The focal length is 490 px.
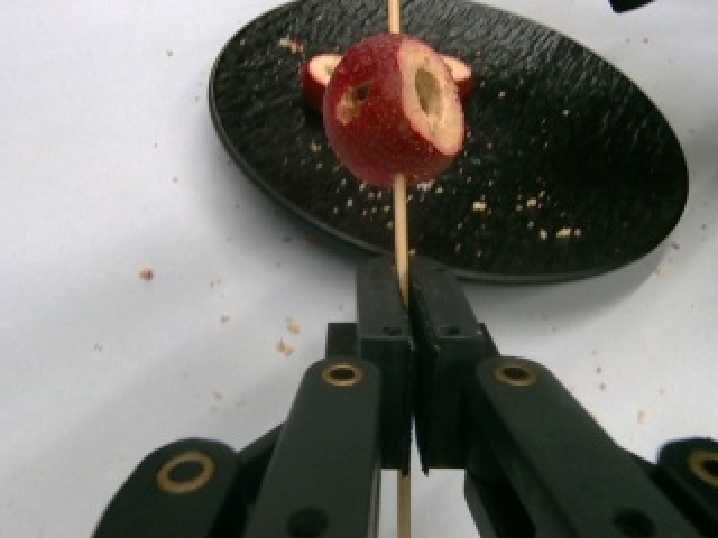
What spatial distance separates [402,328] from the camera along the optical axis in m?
0.080

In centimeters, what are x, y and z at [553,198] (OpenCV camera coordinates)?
(7.9, -2.9, 20.0)

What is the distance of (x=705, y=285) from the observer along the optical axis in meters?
0.197

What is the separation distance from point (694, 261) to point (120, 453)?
0.737ft

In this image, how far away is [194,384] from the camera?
0.142m

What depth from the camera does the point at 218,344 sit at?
5.97 inches

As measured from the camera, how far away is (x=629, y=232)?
0.594 feet

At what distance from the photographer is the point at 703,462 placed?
0.186 feet

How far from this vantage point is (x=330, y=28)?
25.5 centimetres

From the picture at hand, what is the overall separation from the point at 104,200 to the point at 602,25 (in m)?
0.349

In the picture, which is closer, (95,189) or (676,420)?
(676,420)

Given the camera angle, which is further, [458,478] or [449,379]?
[458,478]

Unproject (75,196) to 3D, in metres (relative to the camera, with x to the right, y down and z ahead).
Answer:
(-0.107, -0.028, 0.181)

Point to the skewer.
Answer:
(402,238)

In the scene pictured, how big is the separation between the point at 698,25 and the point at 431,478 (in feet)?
1.364

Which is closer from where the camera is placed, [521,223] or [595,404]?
[595,404]

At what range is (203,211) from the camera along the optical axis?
7.26 inches

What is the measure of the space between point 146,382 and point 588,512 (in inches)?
4.99
